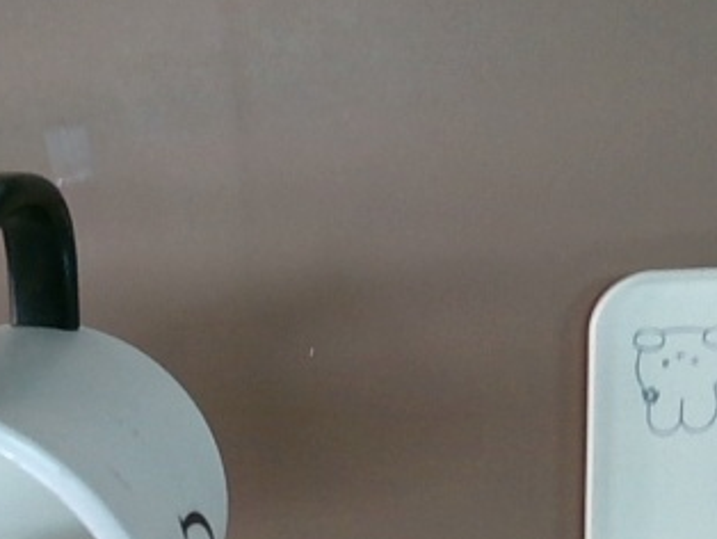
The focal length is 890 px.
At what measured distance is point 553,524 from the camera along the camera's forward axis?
0.538 metres

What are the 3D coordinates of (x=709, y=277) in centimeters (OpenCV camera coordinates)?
(19.5, 0.5, 53.0)

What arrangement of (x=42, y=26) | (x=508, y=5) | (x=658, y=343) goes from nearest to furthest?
(x=42, y=26)
(x=508, y=5)
(x=658, y=343)

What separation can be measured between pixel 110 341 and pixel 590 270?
37.7 centimetres

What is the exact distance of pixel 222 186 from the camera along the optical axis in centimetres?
48.5

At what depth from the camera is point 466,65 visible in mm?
498

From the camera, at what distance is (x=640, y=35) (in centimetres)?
51.1

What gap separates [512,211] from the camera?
1.679 feet

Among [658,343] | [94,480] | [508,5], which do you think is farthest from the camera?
[658,343]

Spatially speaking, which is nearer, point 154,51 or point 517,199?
point 154,51

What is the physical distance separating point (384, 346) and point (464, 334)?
0.151 ft

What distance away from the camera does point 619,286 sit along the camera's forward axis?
520 millimetres

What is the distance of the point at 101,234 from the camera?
0.478 m

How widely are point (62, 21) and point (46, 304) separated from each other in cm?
32.3

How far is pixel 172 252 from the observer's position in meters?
0.485

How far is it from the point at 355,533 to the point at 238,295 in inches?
6.17

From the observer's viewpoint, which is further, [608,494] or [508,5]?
[608,494]

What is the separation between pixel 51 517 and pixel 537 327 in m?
0.362

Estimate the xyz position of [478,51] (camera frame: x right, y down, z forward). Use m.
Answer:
(0.063, -0.119, 0.498)

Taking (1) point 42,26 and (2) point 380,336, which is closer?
(1) point 42,26

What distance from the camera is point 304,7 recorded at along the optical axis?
481 mm

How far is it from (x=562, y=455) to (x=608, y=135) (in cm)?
18.4

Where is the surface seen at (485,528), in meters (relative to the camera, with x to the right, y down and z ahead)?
(0.073, 0.153, 0.532)
